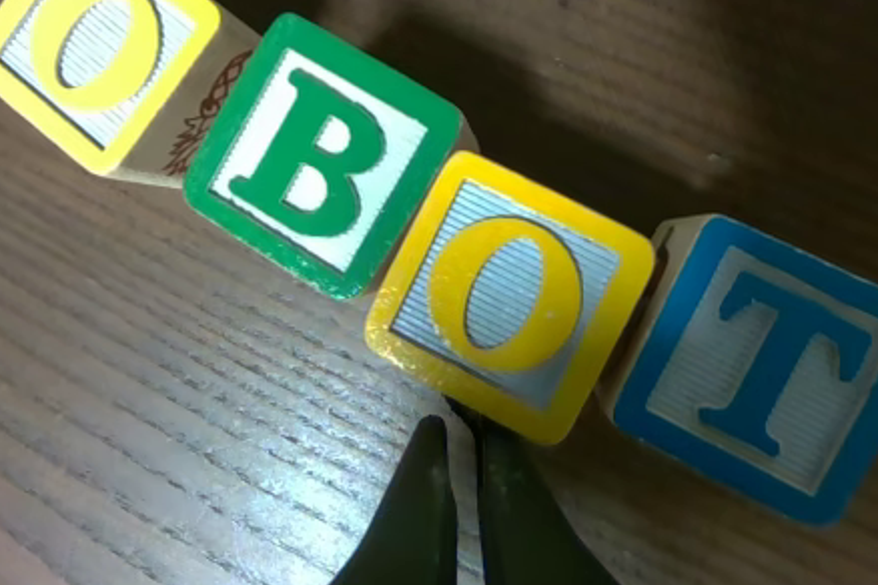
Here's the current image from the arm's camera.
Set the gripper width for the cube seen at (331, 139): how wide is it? Approximately 3.0 cm
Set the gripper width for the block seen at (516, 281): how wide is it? Approximately 3.0 cm
